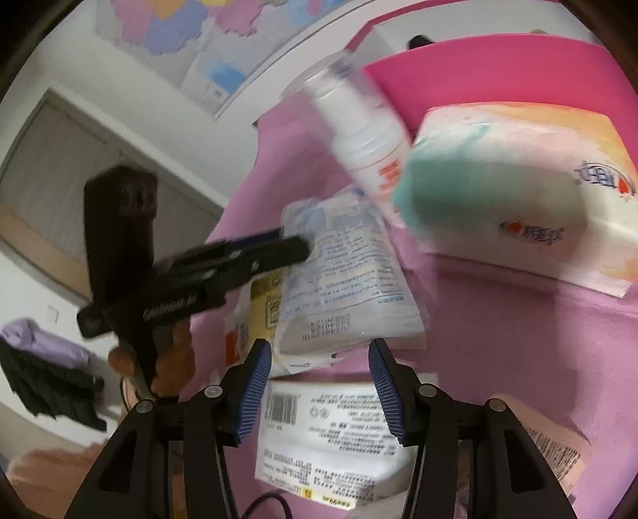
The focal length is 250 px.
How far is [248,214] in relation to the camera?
0.36 m

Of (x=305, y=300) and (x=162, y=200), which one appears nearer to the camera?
(x=305, y=300)

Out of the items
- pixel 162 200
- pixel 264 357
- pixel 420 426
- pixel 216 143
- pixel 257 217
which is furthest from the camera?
pixel 162 200

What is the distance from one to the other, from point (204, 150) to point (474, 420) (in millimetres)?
1097

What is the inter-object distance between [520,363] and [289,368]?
138mm

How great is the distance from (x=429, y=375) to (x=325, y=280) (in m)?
0.09

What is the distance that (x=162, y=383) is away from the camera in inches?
6.23

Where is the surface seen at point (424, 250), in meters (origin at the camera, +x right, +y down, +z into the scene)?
(0.067, -0.020, 0.149)

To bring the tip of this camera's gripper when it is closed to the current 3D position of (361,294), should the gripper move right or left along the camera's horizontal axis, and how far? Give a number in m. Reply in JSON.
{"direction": "right", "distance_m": 0.022}

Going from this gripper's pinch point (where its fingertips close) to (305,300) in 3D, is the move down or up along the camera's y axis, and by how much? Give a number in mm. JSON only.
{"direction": "up", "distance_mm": 24}

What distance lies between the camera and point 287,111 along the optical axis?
1.367 ft

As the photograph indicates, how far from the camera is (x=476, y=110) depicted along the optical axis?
0.317ft

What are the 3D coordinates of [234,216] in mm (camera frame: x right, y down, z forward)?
(-151, -111, 398)

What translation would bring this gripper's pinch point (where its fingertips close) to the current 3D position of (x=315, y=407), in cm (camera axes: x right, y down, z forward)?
(-0.5, 4.3, 1.2)

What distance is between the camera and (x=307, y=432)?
13.5 centimetres

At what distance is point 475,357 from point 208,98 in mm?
771

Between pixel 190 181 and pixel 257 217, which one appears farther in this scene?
pixel 190 181

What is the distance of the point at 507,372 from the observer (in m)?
0.09

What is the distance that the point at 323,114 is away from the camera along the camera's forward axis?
0.390ft

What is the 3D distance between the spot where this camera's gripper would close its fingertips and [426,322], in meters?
0.06

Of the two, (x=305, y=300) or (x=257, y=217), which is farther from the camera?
(x=257, y=217)

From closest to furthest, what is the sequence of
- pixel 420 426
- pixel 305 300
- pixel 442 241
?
pixel 420 426 → pixel 442 241 → pixel 305 300

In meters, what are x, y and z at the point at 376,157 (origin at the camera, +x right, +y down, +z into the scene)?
(0.033, -0.075, 0.132)

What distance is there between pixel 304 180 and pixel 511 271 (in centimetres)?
25.9

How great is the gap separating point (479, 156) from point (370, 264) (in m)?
0.09

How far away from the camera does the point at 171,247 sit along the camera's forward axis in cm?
116.7

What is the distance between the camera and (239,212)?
391 millimetres
